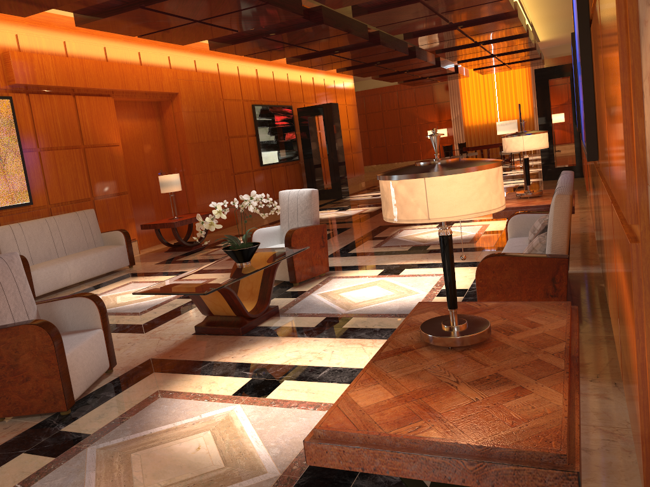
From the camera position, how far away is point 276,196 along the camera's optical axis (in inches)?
548

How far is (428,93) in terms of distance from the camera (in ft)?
81.6

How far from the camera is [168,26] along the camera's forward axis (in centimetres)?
768

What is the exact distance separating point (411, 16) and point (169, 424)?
25.2ft

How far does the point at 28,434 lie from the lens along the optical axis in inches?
126

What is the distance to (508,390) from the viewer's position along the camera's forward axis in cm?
170

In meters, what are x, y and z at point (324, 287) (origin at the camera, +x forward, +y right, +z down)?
(5.68, -0.01, 0.67)

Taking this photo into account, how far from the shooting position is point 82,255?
7505mm

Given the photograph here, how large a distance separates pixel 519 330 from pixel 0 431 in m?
2.99

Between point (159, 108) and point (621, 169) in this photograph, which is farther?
point (159, 108)

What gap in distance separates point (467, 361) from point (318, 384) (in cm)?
160

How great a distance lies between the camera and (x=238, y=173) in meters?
12.5

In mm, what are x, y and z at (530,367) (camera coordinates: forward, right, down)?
(1833, 671, 478)

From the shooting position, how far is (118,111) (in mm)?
9761

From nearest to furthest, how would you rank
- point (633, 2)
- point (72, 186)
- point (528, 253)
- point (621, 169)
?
point (633, 2), point (621, 169), point (528, 253), point (72, 186)

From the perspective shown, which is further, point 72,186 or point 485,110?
point 485,110

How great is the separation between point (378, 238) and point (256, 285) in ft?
11.2

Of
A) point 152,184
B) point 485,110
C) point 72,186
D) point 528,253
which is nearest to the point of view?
point 528,253

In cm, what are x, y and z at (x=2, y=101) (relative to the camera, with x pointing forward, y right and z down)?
(732, -420, -156)

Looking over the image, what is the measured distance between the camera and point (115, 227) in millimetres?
9042

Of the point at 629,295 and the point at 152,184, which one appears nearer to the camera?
the point at 629,295

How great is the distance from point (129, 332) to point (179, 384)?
155 centimetres

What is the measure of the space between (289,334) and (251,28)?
18.3ft
